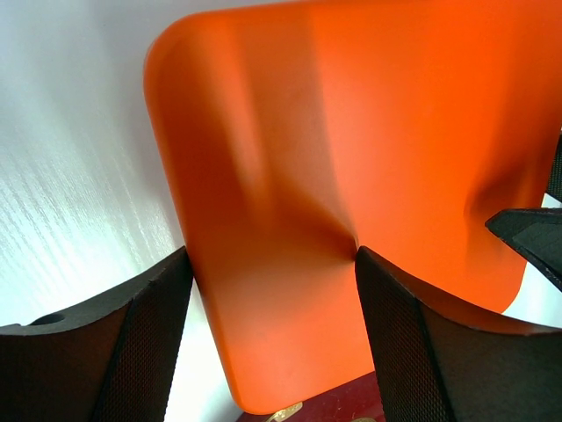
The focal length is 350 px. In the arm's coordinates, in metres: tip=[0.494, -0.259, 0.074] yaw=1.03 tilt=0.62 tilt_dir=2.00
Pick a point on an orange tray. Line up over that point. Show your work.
Orange tray: at (322, 127)
Going straight down, the gripper lands at: (274, 255)
Gap right in the picture ≈ 0.012 m
Gap up in the picture ≈ 0.055 m
Picture right, in the arm's axes = (cos(yaw), sin(yaw)) = (cos(1.03), sin(1.03)) = (0.515, 0.857)
Picture up, in the arm's axes = (-sin(yaw), cos(yaw)) = (-0.857, 0.515)
Move = gap right * picture right + gap up * picture up = 0.012 * (0.515, 0.857) + 0.055 * (-0.857, 0.515) = (-0.041, 0.039) m
Goal = tip + move = (0.494, -0.259) + (-0.041, 0.039) = (0.453, -0.220) m
Distance to move = sqrt((-0.041)^2 + 0.039^2) = 0.057 m
Lined up before the move (within 0.02 m)? 0.057 >= 0.02, so no
